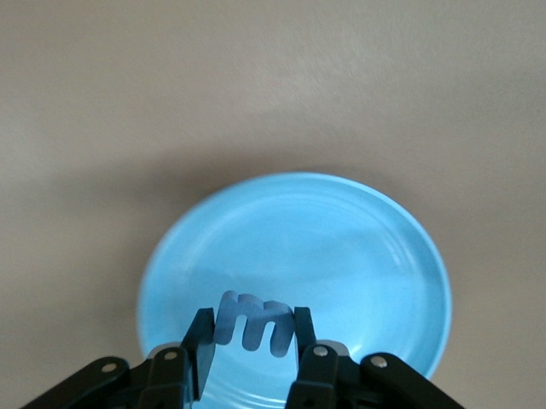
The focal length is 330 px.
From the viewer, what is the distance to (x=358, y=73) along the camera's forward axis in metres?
0.199

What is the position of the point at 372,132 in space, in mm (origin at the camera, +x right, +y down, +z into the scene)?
(61, -46, 207)

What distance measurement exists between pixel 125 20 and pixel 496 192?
10.05 inches

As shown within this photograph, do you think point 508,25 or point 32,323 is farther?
point 32,323

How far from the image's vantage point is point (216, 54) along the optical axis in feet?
0.636

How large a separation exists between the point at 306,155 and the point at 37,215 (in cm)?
17.7

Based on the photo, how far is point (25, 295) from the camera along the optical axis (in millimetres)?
223

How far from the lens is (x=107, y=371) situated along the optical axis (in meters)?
0.104

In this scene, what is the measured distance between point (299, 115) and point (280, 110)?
12mm

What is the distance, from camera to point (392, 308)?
0.228m

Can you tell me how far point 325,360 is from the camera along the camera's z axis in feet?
0.363

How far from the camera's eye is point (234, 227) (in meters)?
0.212

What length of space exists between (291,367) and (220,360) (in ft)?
0.168

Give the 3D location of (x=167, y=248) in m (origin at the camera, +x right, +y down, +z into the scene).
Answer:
(-0.064, 0.025, 0.196)

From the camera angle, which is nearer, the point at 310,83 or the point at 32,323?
the point at 310,83

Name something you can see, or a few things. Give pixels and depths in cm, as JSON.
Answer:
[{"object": "empty blue plate", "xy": [341, 247], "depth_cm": 21.9}]

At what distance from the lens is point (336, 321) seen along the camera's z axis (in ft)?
0.759
